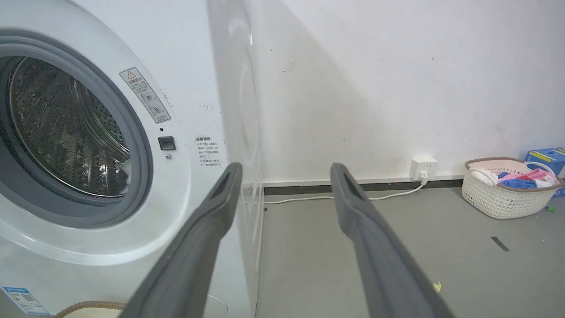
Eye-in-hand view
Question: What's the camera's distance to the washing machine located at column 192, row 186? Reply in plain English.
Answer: About 34.1cm.

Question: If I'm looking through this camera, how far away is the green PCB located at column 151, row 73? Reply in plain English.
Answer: I can't spot any green PCB.

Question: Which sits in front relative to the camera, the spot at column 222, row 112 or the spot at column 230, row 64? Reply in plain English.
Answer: The spot at column 222, row 112, I think.

